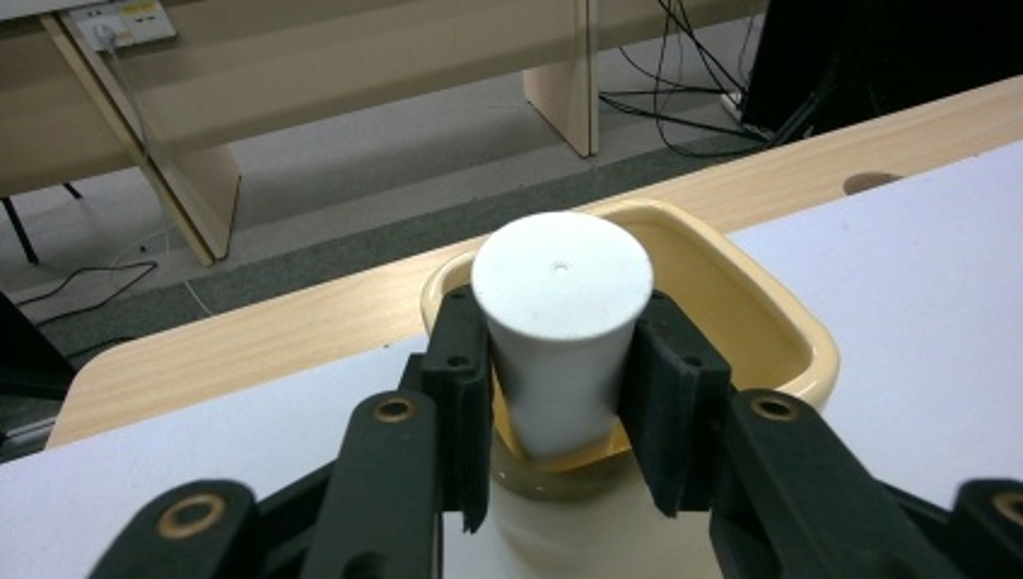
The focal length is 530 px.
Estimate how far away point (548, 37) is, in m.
1.450
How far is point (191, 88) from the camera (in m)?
1.281
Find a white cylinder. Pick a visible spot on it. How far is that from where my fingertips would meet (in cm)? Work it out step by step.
Where the fingertips would meet: pixel (555, 324), depth ≈ 11.4 cm
White cylinder: pixel (563, 271), depth ≈ 8.5 cm
Forward = object depth - fingertip depth = 8.5 - 11.4 = -2.9 cm
Right of the fingertips ≈ -0.1 cm
Down from the fingertips ≈ -1.0 cm
Total distance = √(forward² + right² + down²) = √((-2.9)² + (-0.1)² + (-1.0)²) = 3.1 cm
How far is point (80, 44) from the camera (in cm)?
114.1
